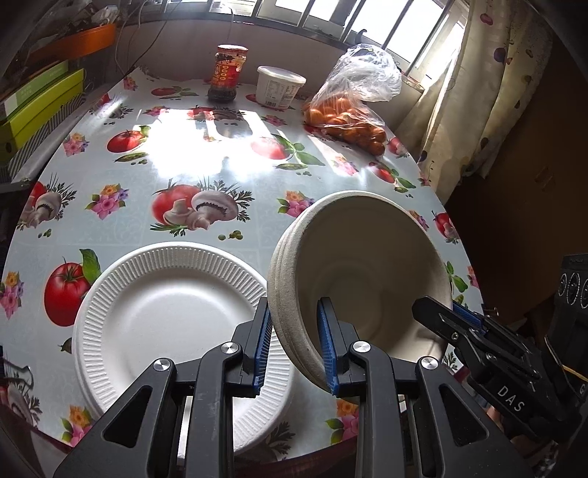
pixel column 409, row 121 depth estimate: 67 centimeters.
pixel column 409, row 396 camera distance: 6 centimeters.
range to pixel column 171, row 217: 22 centimeters.
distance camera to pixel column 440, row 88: 51 centimeters.
